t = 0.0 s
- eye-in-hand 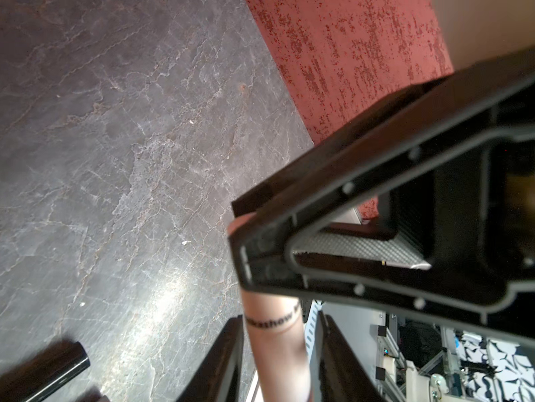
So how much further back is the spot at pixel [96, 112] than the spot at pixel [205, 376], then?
about 14.9 centimetres

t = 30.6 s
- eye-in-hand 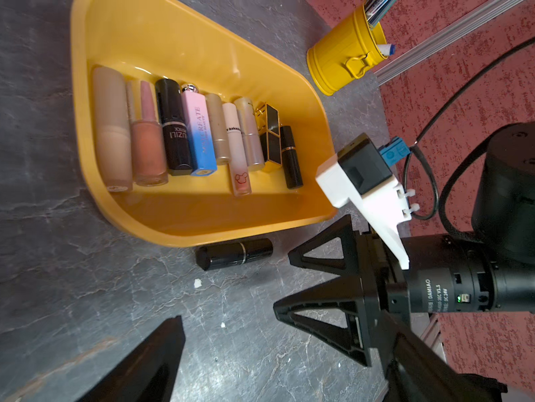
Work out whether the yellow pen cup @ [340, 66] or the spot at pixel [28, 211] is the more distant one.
the yellow pen cup @ [340, 66]

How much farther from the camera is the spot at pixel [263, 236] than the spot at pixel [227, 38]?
about 6.0 centimetres

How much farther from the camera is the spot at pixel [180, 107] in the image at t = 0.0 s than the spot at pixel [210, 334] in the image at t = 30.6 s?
8.3 centimetres

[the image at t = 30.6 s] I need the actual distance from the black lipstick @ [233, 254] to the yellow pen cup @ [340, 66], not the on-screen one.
about 35.9 centimetres

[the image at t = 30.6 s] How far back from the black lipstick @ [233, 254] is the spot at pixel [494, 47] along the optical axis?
about 36.0 centimetres

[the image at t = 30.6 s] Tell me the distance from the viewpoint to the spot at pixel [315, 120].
about 28.6 centimetres

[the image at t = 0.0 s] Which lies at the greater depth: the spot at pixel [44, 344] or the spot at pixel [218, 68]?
the spot at pixel [218, 68]

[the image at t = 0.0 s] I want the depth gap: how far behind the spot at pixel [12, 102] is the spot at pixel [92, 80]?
about 4.0 centimetres

